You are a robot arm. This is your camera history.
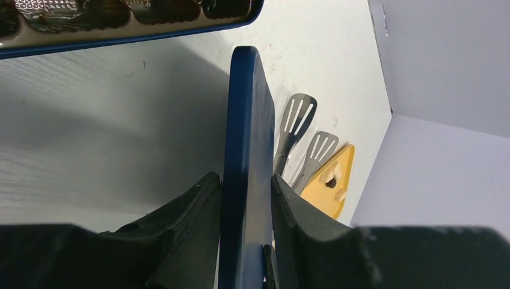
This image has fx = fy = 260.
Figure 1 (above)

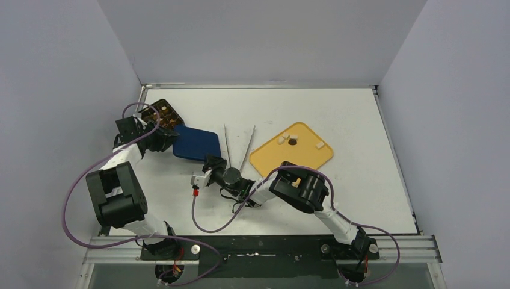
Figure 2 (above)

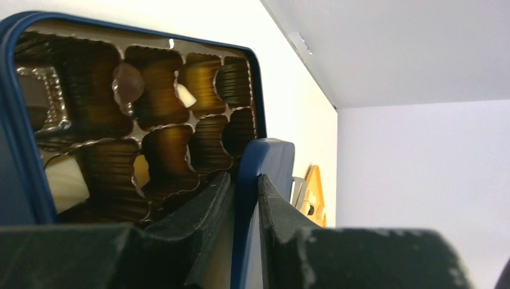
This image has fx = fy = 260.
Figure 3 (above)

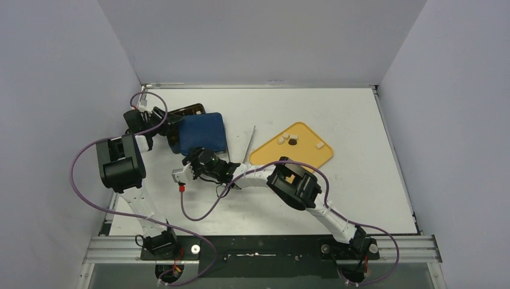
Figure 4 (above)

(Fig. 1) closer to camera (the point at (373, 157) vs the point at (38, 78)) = The point at (38, 78)
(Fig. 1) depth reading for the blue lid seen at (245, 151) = 12.4 cm
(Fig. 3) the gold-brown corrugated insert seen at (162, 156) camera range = 17.7 cm
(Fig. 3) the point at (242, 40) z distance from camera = 32.5 cm
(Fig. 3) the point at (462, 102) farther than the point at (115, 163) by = 71.5 cm
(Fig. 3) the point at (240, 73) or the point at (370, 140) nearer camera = The point at (240, 73)
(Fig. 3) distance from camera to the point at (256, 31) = 36.0 cm
